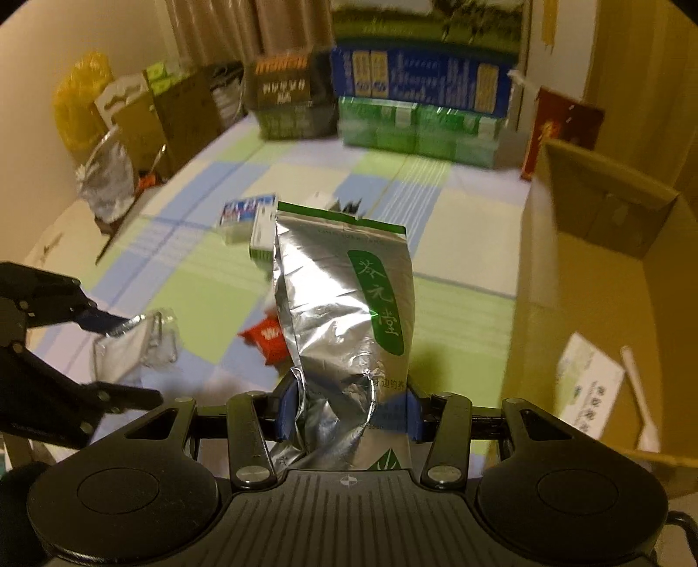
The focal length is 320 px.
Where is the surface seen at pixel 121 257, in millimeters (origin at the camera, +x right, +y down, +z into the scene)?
(-373, -81, 455)

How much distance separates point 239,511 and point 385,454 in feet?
0.255

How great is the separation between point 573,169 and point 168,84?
4.900 ft

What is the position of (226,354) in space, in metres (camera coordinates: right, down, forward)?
(-0.127, 0.052, 0.336)

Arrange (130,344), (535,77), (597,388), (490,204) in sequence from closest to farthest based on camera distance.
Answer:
1. (130,344)
2. (597,388)
3. (490,204)
4. (535,77)

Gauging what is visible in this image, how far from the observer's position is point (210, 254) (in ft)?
1.399

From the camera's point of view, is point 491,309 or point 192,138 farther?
point 192,138

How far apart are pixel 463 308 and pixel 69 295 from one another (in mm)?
369

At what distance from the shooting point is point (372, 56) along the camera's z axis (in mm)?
391

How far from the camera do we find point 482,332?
1.038 ft

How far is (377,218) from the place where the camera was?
42.8cm

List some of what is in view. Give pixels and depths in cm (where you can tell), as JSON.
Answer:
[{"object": "cardboard box", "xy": [611, 271], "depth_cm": 33.2}, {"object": "crumpled silver foil tea bag", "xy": [340, 305], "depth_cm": 13.7}, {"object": "clear packet", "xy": [135, 349]}]

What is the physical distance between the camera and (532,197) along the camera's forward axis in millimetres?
310

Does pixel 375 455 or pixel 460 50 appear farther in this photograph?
pixel 460 50

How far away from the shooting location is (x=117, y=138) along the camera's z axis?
86.4cm

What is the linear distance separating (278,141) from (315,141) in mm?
79

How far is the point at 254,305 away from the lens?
0.369 m

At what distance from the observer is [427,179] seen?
467 millimetres
